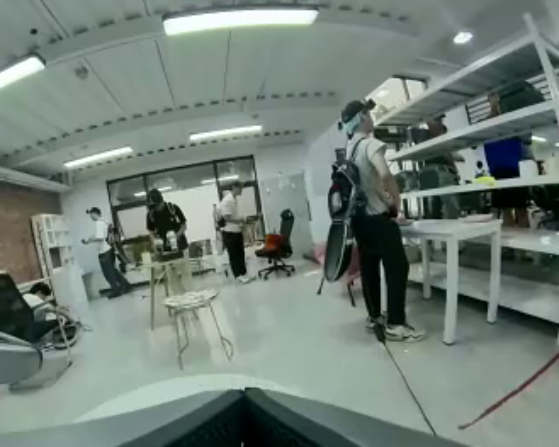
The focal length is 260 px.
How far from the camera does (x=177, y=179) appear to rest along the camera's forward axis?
4731mm

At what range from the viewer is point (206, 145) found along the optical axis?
4874 mm

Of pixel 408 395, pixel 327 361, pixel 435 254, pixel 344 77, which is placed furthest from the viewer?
pixel 344 77

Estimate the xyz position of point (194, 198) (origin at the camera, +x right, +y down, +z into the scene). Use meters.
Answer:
(-1.630, -0.521, 4.800)

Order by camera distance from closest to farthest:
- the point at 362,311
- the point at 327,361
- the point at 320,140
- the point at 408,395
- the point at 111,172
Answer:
the point at 408,395 < the point at 327,361 < the point at 362,311 < the point at 111,172 < the point at 320,140

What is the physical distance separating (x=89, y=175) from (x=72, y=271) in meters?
1.958

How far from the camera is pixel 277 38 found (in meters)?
2.501

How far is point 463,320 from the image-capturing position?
1687 mm

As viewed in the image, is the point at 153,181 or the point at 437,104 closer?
the point at 437,104

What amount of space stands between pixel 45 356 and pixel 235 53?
3883 mm

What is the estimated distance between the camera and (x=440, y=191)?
81.11 inches

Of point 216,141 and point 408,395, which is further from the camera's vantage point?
point 216,141

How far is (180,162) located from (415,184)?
4.039 meters

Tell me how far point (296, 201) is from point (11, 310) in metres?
4.806

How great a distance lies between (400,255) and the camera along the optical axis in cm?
165.2

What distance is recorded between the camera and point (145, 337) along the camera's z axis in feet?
7.220

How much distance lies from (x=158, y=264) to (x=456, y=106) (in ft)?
11.105

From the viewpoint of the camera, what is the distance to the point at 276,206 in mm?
5202

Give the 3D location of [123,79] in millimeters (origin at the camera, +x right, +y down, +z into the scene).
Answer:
(-1701, -1704, 2446)

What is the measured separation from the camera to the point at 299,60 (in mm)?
2992

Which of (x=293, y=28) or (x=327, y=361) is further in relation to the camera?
(x=293, y=28)

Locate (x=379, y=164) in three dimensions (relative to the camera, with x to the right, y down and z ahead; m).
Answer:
(0.628, -0.378, 1.590)

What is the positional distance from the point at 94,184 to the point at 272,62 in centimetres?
404.0
